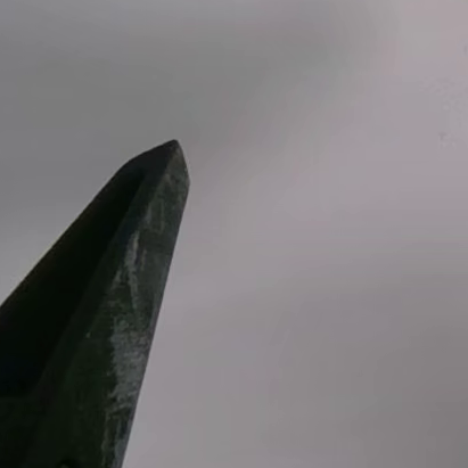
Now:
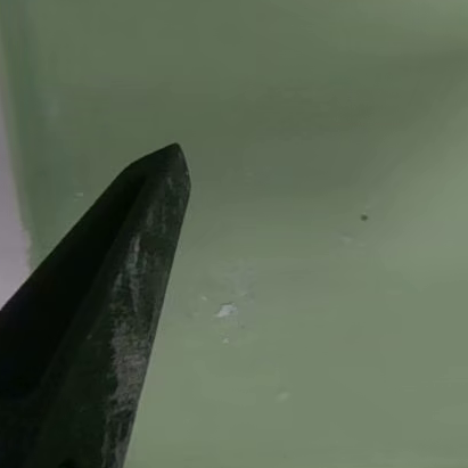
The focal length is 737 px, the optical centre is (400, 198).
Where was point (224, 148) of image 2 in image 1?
out of view
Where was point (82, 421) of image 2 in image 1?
on the gripper
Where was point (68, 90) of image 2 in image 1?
out of view
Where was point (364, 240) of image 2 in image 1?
out of view
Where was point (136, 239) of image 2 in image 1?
on the gripper
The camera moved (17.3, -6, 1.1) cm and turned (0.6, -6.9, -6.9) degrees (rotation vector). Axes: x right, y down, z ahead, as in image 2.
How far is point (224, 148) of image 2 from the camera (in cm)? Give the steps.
Match in image 1: out of view, so can't triangulate
Depth ≈ 20.0 cm
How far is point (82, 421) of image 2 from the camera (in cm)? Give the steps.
Match in image 1: it moves with the camera, so can't triangulate
Depth ≈ 8.0 cm
